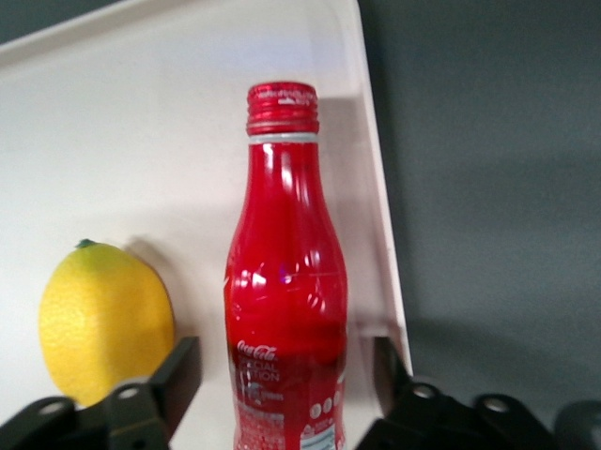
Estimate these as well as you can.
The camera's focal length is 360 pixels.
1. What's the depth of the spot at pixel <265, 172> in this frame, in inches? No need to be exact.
5
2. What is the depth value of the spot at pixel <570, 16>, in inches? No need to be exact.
6
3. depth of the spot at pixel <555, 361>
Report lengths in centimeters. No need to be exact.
16
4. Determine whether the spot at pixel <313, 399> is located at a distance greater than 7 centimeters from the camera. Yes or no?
yes
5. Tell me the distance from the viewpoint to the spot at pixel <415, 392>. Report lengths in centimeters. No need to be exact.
10
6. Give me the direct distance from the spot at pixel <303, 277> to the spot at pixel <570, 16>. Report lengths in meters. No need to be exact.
0.15
